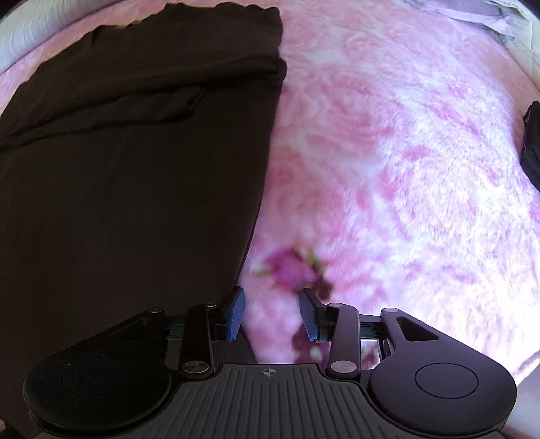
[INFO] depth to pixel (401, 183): 0.20 metres
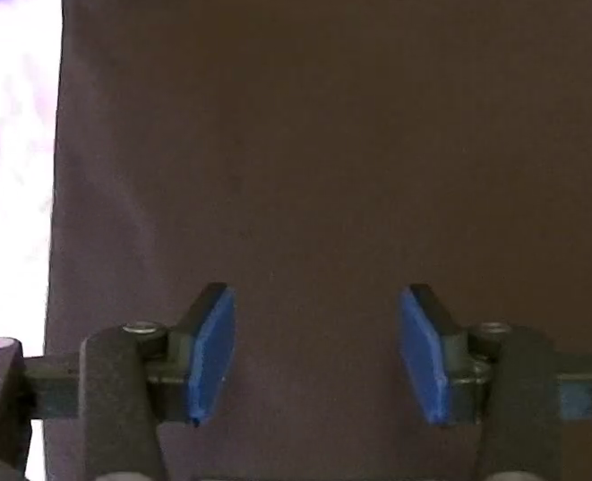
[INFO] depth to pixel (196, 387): 0.10 metres
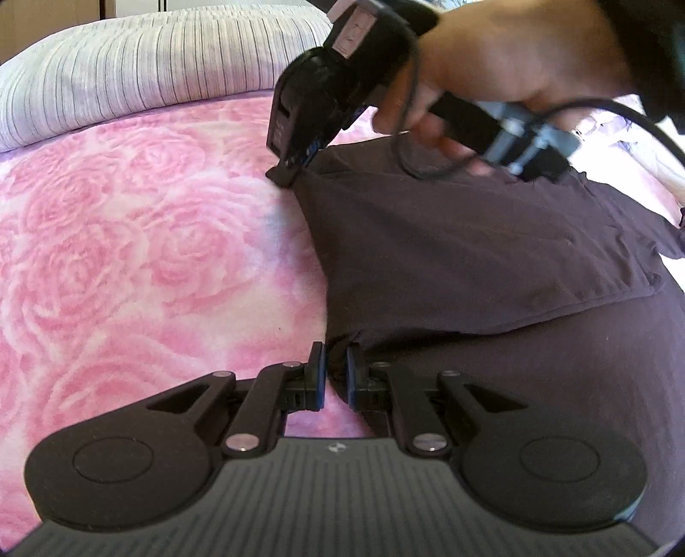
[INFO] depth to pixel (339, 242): 0.21 metres
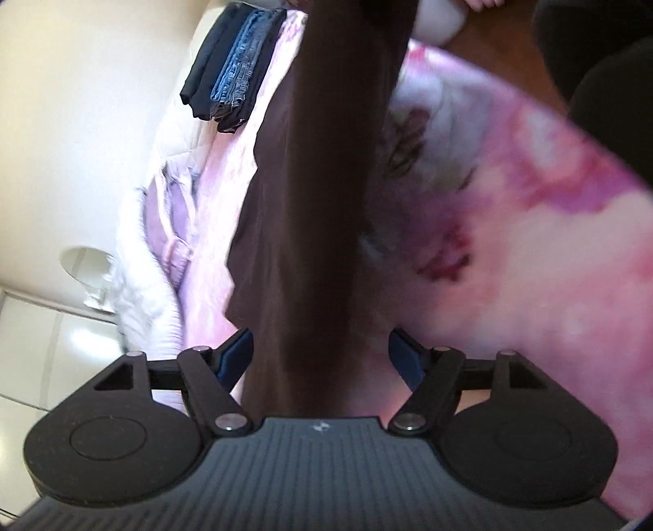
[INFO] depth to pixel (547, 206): 0.10 metres
